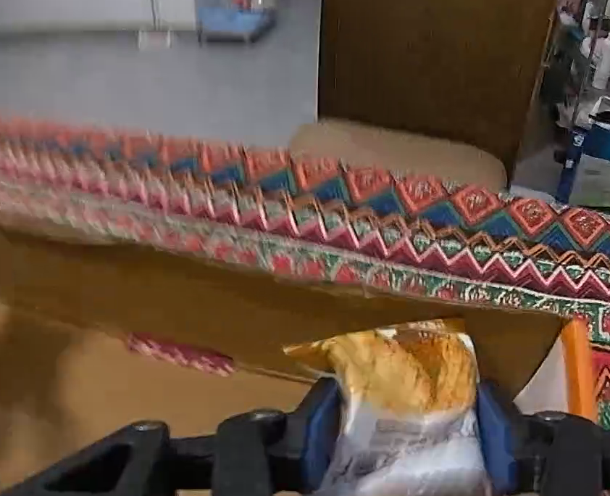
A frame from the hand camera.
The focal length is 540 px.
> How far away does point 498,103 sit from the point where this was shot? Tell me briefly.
The depth of point 498,103 is 82.1 cm.
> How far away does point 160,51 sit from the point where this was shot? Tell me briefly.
The depth of point 160,51 is 242.1 cm.
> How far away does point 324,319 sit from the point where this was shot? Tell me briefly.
The depth of point 324,319 is 19.8 cm.
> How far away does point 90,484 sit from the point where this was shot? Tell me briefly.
The depth of point 90,484 is 7.8 cm.
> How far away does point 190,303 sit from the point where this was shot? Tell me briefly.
The depth of point 190,303 is 21.7 cm.
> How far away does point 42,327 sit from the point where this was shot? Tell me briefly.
The depth of point 42,327 is 25.4 cm.
